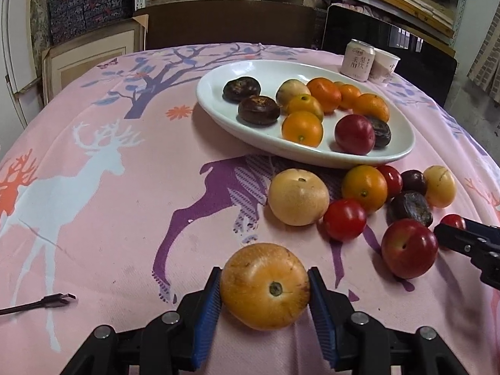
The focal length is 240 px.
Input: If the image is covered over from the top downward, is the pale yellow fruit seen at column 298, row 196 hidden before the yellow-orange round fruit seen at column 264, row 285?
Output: Yes.
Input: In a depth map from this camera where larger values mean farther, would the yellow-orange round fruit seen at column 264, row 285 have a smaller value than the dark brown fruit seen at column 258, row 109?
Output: Yes.
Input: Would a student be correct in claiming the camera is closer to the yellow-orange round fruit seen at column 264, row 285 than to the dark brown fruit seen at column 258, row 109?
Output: Yes.
